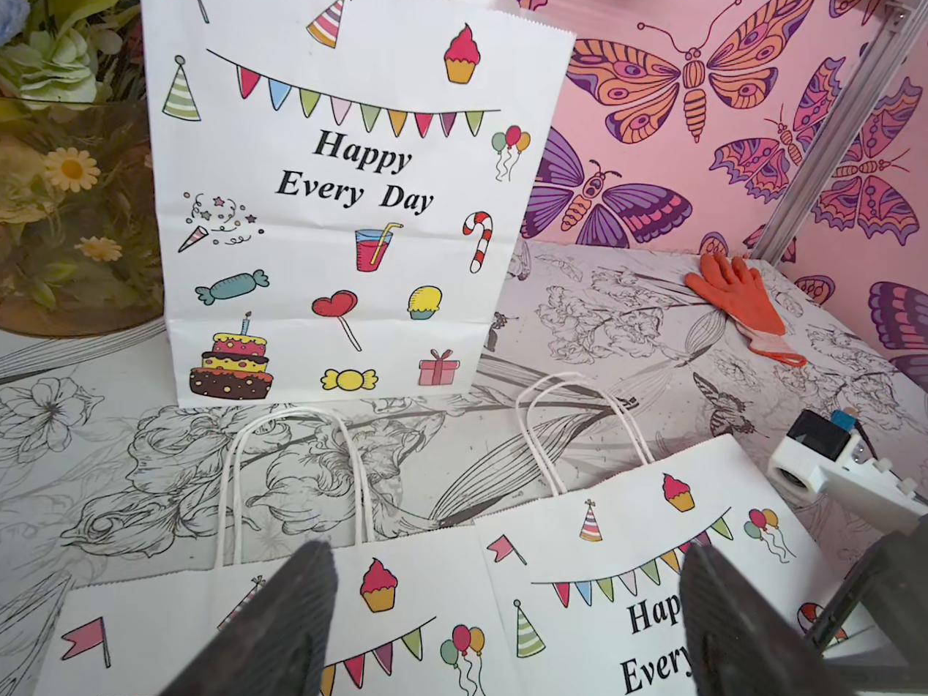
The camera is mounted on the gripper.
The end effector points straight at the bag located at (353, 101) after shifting eighty-three millimetres left and fifty-five millimetres up.
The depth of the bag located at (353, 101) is two hundred fifty-six millimetres.
